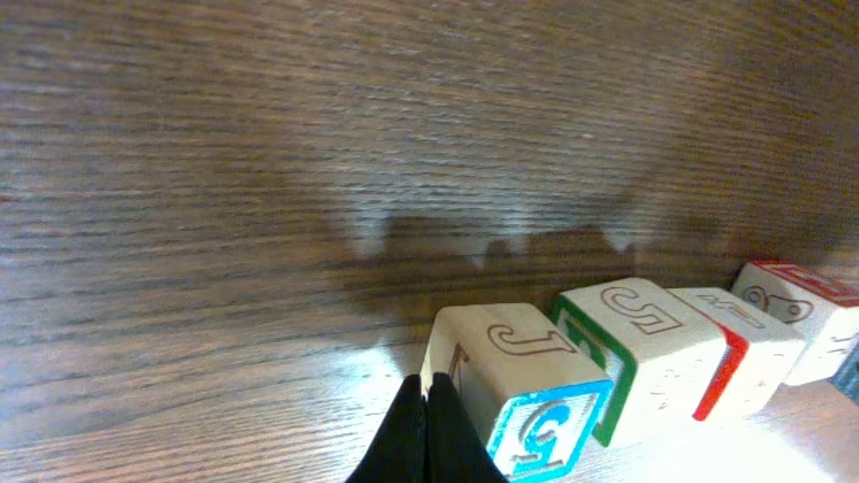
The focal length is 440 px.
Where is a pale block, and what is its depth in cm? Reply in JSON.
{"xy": [532, 388], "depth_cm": 8.1}
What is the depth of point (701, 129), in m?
0.115
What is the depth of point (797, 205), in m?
0.152
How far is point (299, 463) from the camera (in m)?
0.109
